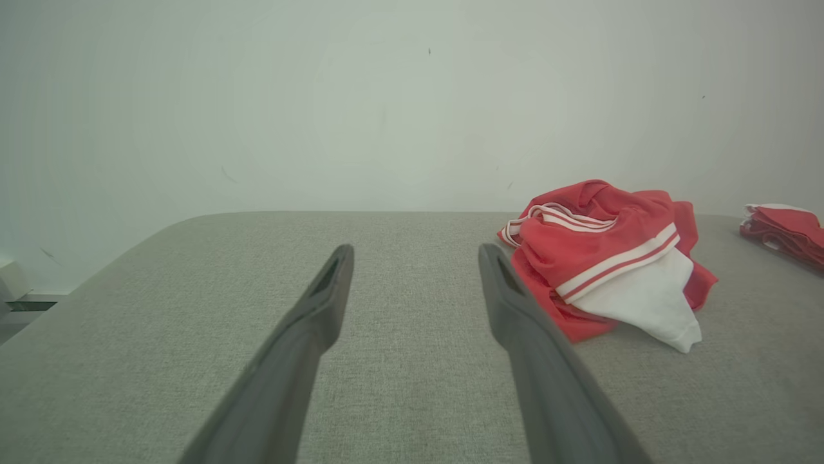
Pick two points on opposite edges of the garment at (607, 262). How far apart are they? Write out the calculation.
Real size ≈ 19.3 cm
Edges: (514, 254), (710, 272)
Apparent size = √((710 − 514)² + (272 − 254)²) = 197 px
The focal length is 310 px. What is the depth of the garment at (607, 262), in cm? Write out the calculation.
Distance from the camera = focal length × real size / apparent size = 310 × 19.3 / 197 = 30.4 cm
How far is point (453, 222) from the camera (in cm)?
46.1
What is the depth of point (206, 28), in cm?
52.6
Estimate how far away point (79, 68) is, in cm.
53.7
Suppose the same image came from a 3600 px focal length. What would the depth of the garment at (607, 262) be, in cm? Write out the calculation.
Distance from the camera = focal length × real size / apparent size = 3600 × 19.3 / 197 = 352.7 cm
